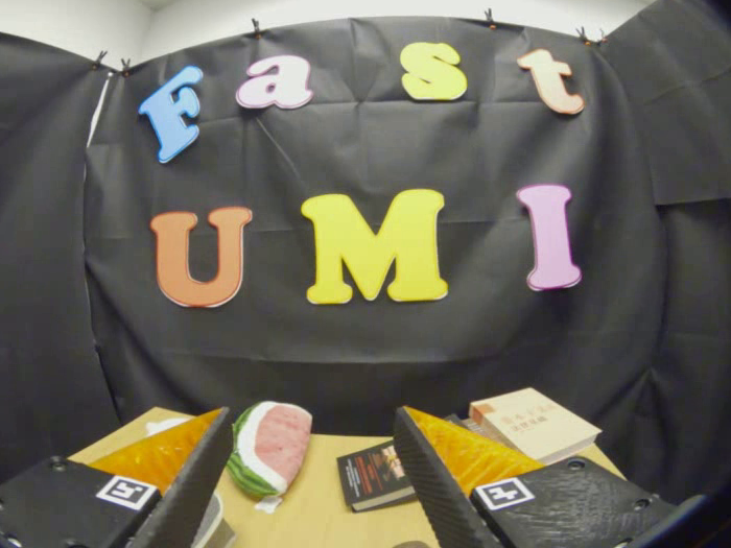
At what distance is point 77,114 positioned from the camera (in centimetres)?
72.2

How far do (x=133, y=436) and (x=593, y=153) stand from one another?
1578mm

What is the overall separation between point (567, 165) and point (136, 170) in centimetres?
134.1

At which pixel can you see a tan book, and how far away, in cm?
(535, 424), 52.6 cm

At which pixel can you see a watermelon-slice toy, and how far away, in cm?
[274, 449], 52.3 cm

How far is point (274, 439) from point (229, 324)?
42.5 centimetres

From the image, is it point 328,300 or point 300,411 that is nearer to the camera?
point 300,411

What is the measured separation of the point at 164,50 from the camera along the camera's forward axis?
89.3 centimetres

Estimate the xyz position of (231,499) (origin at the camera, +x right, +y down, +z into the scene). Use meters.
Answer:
(-0.238, 0.509, 0.465)

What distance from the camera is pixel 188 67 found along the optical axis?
0.85 meters

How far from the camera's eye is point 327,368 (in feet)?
2.74

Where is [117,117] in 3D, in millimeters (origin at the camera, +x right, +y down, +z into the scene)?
(-899, -666, 852)

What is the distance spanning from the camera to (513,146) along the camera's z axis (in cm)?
78.7

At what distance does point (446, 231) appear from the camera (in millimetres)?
813

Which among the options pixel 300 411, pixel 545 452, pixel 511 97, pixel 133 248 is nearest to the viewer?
pixel 545 452

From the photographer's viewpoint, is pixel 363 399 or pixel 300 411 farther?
pixel 363 399

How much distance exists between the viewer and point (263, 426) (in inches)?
22.29

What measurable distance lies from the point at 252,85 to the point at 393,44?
461mm

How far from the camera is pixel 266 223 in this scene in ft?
2.79

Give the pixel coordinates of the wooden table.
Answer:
(308,539)

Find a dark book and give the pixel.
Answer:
(374, 474)
